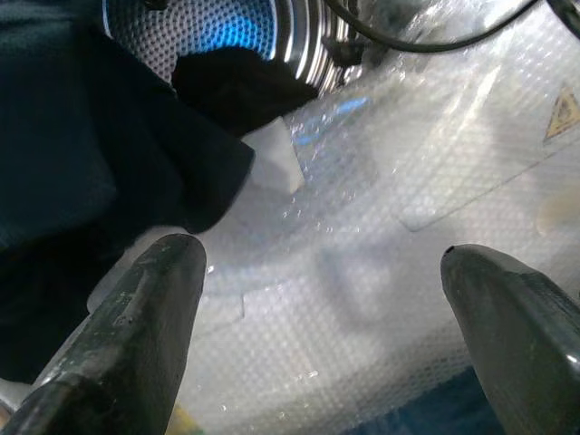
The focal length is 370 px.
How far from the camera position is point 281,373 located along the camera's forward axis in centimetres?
30.9

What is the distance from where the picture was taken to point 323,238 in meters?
0.273

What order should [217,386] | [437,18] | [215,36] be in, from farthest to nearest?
[215,36] → [217,386] → [437,18]

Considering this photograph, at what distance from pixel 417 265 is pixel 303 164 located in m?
0.126

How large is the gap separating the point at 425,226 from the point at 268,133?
0.140m

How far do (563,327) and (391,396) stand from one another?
32.5 centimetres

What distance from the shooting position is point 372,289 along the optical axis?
29.5 centimetres

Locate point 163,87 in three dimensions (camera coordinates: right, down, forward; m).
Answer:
(-0.104, -0.107, 0.295)

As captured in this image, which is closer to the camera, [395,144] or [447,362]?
[395,144]

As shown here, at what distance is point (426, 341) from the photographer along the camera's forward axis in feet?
1.081

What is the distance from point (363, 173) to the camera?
266mm

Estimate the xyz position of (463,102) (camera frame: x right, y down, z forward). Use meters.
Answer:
(0.123, -0.084, 0.263)

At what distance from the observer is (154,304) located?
2.60 inches

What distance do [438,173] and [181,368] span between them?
24.6cm

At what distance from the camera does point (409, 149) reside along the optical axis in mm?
269

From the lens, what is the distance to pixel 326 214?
26.8 centimetres

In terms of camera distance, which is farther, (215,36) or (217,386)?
(215,36)

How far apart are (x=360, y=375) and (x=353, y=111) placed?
0.226 metres

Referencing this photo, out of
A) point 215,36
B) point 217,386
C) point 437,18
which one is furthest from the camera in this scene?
point 215,36

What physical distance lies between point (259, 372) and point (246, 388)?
2.0 centimetres

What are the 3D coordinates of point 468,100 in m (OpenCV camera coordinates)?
(0.127, -0.086, 0.263)

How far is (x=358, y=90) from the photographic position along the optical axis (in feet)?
0.841

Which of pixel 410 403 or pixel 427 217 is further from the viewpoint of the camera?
pixel 410 403
